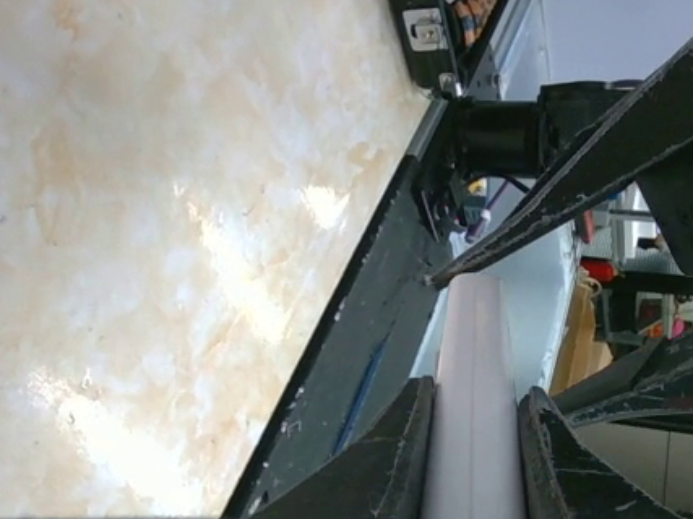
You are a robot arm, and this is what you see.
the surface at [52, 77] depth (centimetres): 25.3
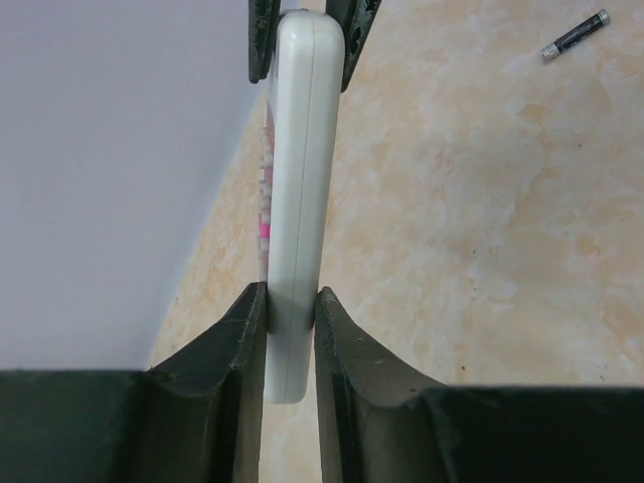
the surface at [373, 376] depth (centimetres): 7.8
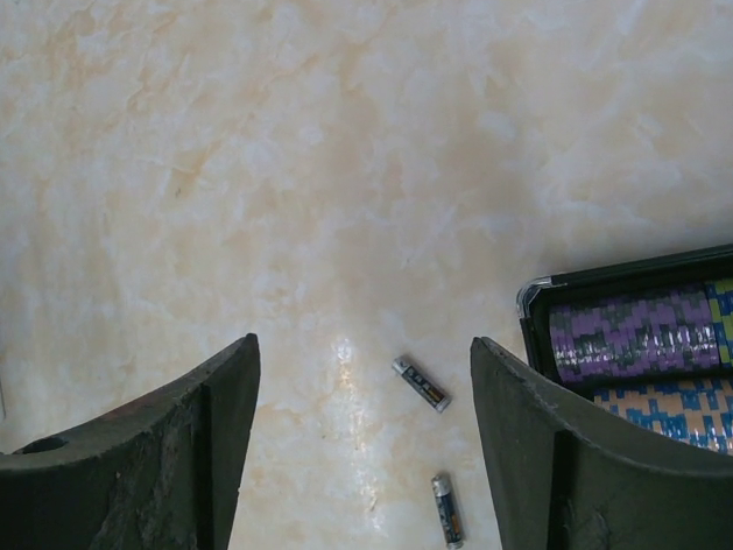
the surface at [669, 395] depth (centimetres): 22.2
